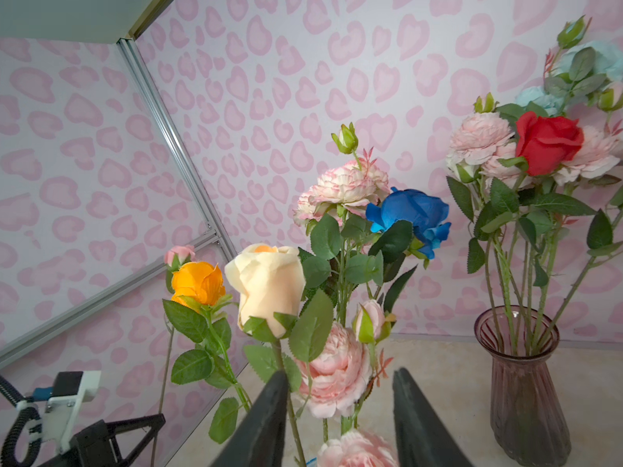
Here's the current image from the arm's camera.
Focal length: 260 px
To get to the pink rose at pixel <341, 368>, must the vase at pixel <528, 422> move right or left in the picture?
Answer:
left
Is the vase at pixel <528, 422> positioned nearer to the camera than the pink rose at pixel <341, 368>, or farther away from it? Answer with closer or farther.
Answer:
farther
